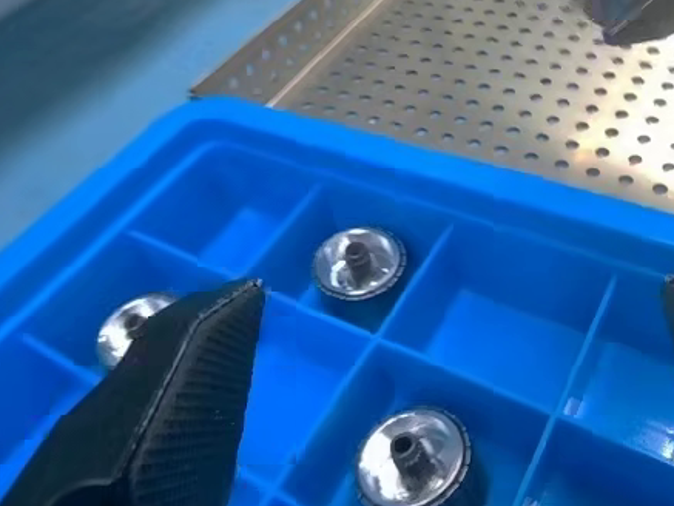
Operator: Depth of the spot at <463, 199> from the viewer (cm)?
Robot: 19.3
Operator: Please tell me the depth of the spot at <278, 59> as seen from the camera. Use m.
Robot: 0.358
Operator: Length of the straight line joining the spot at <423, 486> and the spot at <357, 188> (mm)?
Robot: 106
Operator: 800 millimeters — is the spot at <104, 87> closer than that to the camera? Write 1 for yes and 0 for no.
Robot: 1
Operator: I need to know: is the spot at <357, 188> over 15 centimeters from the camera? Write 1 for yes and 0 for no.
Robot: 1
